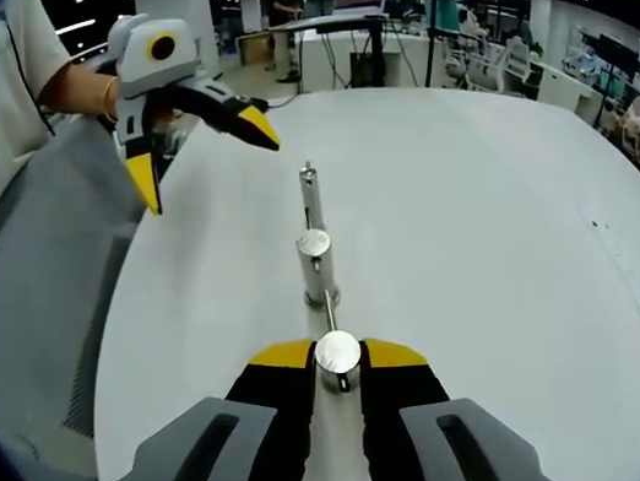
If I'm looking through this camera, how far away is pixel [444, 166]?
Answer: 0.289 metres.
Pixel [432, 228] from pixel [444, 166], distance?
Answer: 0.116 metres.
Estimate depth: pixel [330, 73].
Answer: 1.631 metres.
